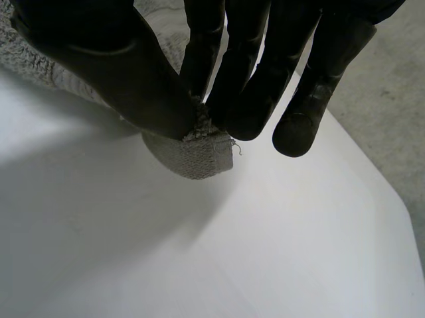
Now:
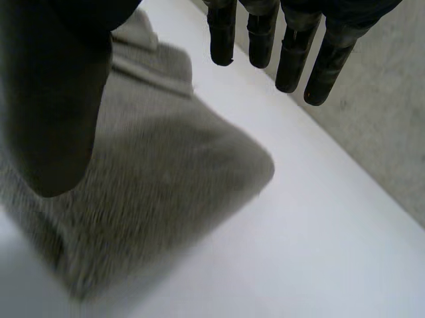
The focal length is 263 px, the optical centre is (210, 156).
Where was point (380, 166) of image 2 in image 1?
[341, 101]
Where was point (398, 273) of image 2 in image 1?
[335, 191]
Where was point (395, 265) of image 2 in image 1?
[333, 184]
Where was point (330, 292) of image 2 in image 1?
[249, 192]
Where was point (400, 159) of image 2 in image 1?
[361, 94]
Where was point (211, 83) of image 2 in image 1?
out of view
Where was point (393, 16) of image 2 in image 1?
out of view
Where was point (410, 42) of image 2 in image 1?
out of view
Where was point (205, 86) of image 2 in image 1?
out of view
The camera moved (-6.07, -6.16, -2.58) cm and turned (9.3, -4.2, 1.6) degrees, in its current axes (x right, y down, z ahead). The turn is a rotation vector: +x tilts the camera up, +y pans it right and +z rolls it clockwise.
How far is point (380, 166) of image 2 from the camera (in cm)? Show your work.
In image 1: (341, 101)
Lens distortion: small
Without the rotation = (341, 101) rotated by (-9.3, 4.2, -1.6) degrees = (362, 139)
Disparity in y = 139 - 166 = -27 px
Pixels from centre = 139 - 156 = -17 px
Depth = (focal length * move down - pixels from centre * move ahead) / disparity = (263 * (-6.16) - (-17) * (-2.58)) / (-27) = (-1620.08 - 43.86) / (-27) = -1663.94 / (-27) = 61.6 cm
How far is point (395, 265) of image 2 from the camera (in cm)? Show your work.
In image 1: (333, 184)
Lens distortion: small
Without the rotation = (333, 184) rotated by (-9.3, 4.2, -1.6) degrees = (363, 226)
Disparity in y = 226 - 265 = -39 px
Pixels from centre = 226 - 156 = 70 px
Depth = (focal length * move down - pixels from centre * move ahead) / disparity = (263 * (-6.16) - 70 * (-2.58)) / (-39) = (-1620.08 - (-180.6)) / (-39) = -1439.48 / (-39) = 36.9 cm
